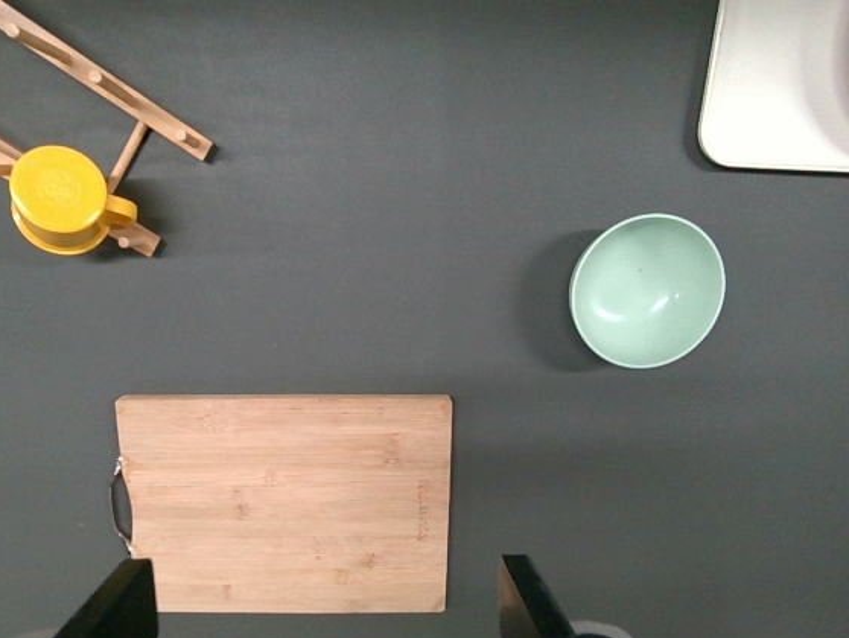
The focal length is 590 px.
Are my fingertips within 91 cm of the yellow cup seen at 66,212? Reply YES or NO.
YES
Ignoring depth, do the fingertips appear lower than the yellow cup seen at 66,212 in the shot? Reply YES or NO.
YES
